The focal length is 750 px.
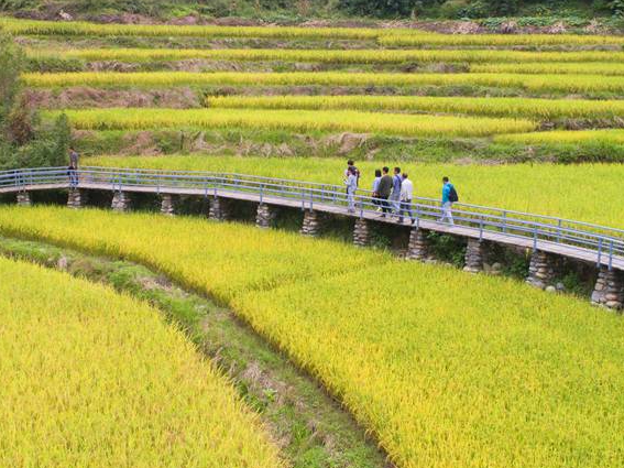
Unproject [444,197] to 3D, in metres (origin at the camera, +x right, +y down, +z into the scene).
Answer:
(3.56, -1.00, 20.72)

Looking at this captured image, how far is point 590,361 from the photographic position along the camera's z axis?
47.0 feet

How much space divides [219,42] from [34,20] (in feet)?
42.1

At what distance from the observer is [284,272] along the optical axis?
64.5ft

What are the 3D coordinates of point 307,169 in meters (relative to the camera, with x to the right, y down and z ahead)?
(-0.19, -2.51, 29.00)

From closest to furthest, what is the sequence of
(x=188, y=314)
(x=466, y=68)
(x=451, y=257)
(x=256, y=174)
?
(x=188, y=314) → (x=451, y=257) → (x=256, y=174) → (x=466, y=68)

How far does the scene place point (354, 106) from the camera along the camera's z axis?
3662 cm

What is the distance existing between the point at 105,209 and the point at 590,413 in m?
19.8

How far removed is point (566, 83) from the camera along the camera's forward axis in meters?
37.6

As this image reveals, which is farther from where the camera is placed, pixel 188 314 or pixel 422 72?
pixel 422 72

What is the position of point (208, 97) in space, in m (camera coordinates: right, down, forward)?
(-5.31, -7.00, 38.12)

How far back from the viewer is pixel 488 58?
4358 cm

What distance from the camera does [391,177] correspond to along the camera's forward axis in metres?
22.1

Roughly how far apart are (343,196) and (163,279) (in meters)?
6.13

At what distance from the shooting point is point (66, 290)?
18756 millimetres

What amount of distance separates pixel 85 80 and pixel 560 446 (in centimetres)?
3198

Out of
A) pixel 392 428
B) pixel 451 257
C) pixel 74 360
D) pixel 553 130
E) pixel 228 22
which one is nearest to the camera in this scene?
pixel 392 428

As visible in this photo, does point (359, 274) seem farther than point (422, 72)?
No

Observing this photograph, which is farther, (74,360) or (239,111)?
(239,111)

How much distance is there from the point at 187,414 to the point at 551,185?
17.1 meters

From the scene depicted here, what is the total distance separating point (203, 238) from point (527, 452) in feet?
45.0

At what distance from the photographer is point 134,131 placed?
3314 centimetres

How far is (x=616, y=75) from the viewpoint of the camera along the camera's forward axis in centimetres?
3941
